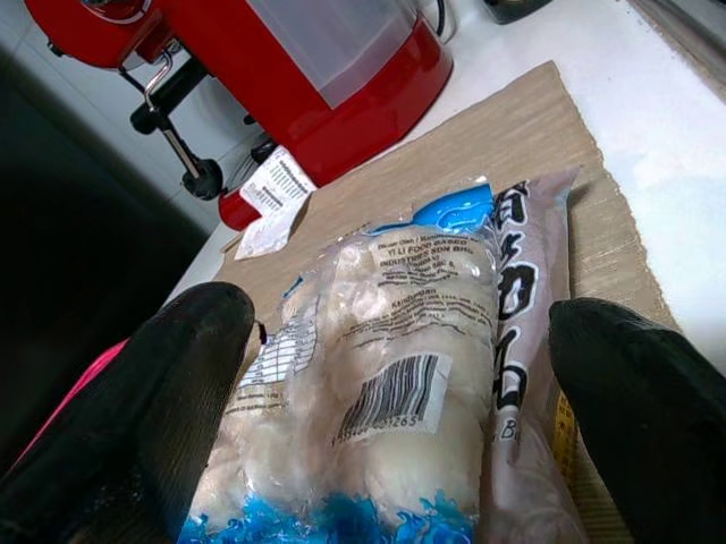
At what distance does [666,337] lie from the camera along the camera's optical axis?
7.2cm

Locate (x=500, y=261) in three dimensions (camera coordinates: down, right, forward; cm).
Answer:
(-0.2, 4.3, 14.1)

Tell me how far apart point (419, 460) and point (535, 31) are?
1.189 feet

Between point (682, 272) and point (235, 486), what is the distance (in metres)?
0.139

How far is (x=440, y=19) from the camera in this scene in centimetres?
46.3

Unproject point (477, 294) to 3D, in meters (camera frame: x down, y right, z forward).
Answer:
(0.008, 0.032, 0.125)

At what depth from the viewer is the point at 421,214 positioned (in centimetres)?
16.4

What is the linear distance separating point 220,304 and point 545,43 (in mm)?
327

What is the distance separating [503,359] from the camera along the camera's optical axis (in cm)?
11.4

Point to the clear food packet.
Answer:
[390,385]

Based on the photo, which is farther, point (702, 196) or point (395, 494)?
point (702, 196)

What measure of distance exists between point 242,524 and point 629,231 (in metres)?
0.149

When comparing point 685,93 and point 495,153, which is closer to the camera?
point 685,93

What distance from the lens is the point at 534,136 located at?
23.7 cm

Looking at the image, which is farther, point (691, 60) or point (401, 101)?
point (401, 101)

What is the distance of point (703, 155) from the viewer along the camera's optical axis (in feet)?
0.519

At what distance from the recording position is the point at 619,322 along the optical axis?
0.079 metres

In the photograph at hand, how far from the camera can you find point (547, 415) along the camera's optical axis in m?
0.111
